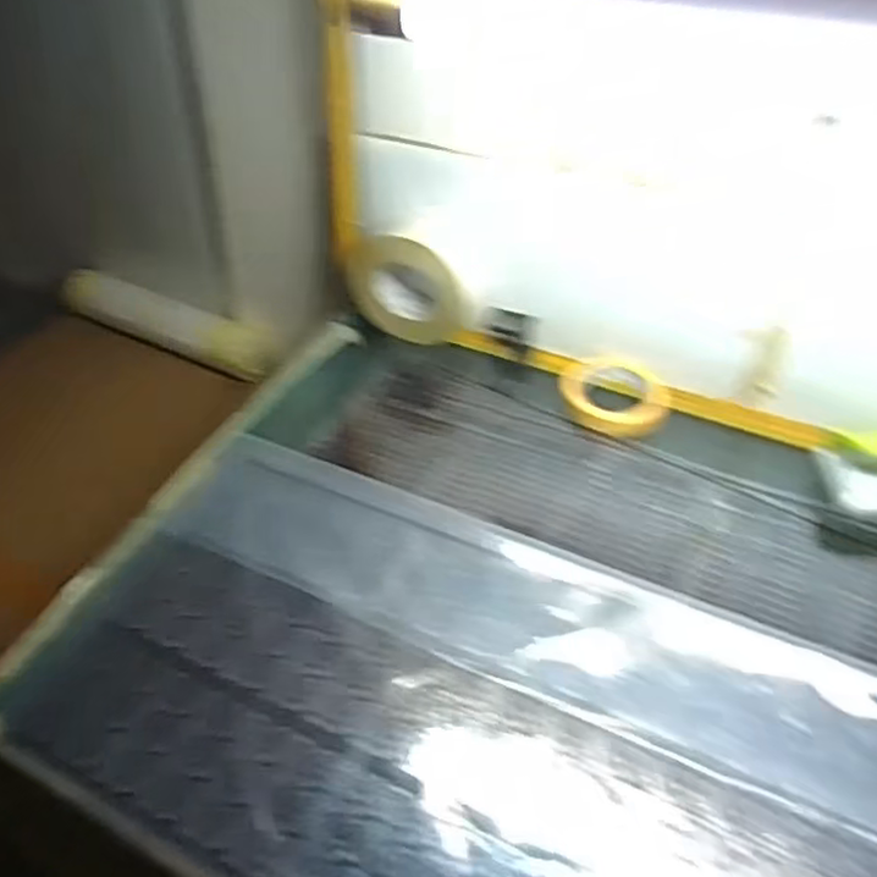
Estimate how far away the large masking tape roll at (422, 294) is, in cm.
93.6
